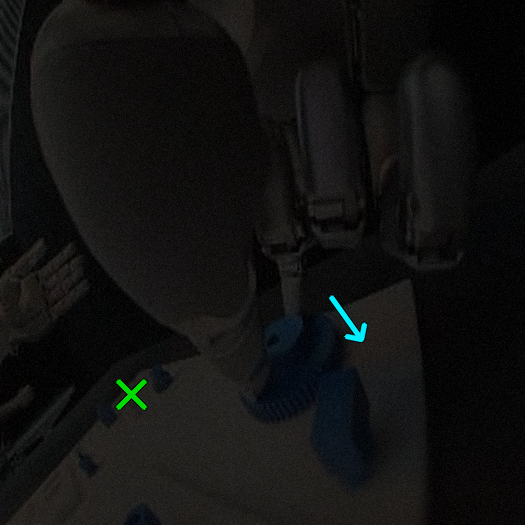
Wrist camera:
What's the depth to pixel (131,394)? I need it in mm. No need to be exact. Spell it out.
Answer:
Two hundred eighty-nine millimetres
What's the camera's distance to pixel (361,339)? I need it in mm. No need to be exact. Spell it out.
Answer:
One hundred twenty-seven millimetres
